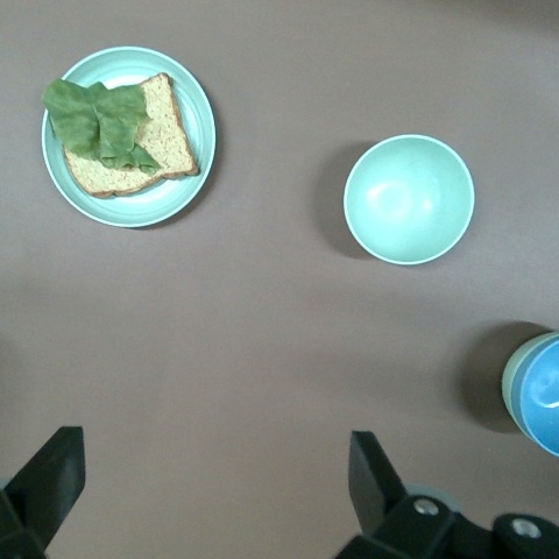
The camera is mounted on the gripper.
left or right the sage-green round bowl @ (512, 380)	right
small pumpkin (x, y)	small pumpkin not visible
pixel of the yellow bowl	not visible
